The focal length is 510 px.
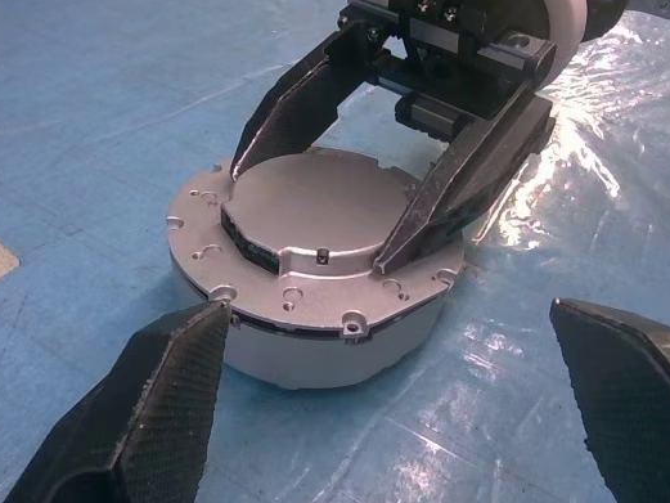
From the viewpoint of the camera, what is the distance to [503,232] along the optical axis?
0.747ft

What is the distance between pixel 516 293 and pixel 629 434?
12.6 centimetres

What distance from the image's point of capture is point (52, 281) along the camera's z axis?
0.182 m

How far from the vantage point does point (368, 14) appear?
0.572 feet

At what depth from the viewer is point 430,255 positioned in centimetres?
14.9

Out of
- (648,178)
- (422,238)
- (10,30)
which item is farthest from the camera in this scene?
(10,30)

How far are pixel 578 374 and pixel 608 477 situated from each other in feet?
0.059

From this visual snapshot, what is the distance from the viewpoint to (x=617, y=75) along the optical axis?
38.5cm

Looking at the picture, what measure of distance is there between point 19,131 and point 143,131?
0.060 meters

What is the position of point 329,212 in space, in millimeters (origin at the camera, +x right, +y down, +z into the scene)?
(-1, -11, 151)

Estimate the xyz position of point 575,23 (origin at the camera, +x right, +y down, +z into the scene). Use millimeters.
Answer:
(79, -75, 166)

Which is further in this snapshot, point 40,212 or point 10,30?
point 10,30

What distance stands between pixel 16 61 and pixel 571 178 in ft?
1.102

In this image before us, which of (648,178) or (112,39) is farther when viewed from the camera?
(112,39)

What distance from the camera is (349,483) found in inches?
5.41

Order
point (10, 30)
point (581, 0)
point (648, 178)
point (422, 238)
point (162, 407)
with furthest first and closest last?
point (10, 30)
point (648, 178)
point (581, 0)
point (422, 238)
point (162, 407)

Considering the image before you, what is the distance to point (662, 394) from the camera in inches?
2.66

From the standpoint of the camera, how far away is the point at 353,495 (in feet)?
0.442

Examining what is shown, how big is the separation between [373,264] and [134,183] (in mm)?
140

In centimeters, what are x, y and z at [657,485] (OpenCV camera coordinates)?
(4.6, 3.3, 6.9)

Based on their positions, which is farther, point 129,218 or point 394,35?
point 129,218

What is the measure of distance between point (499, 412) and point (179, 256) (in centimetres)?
11.0

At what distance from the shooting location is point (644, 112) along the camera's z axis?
340mm
